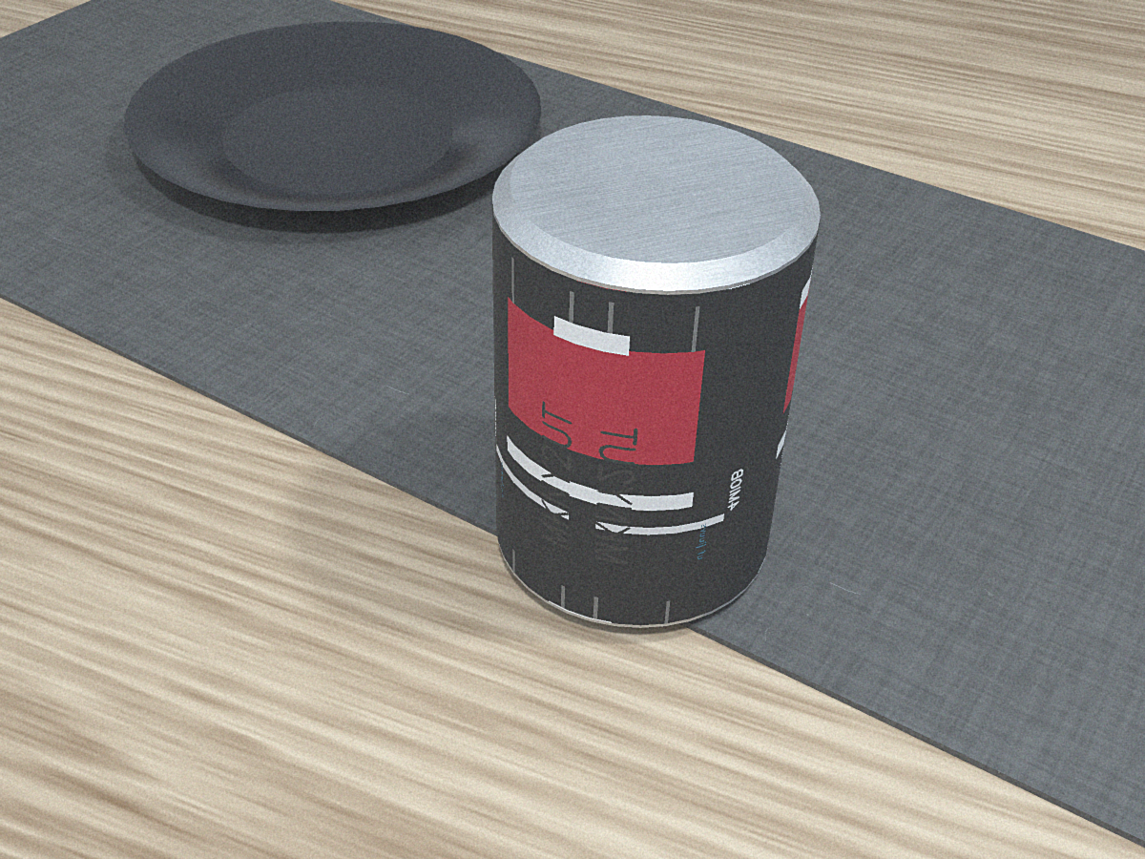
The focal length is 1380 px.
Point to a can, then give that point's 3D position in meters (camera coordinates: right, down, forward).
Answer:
[644,362], at (0.015, -0.014, 0.297)

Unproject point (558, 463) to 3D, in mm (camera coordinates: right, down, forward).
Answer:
(-3, 8, 323)

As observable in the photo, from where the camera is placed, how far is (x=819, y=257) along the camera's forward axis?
49.4 cm

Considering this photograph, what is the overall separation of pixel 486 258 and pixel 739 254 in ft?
0.692

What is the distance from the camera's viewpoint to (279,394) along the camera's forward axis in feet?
1.396

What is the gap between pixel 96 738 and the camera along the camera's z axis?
327 mm

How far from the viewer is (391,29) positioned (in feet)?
1.957

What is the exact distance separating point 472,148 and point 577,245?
0.251 m

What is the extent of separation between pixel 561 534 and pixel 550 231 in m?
0.080

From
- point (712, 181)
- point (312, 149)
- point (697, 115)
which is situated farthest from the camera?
point (697, 115)

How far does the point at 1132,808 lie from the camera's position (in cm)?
31.6

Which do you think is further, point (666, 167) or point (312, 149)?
point (312, 149)

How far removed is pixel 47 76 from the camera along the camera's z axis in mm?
589

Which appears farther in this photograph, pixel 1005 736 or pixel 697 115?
pixel 697 115

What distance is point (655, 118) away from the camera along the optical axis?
1.099 feet

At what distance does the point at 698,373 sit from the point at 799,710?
94mm

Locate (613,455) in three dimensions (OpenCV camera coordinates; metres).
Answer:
(0.009, 0.006, 0.315)

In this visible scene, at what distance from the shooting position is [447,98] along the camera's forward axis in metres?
0.568
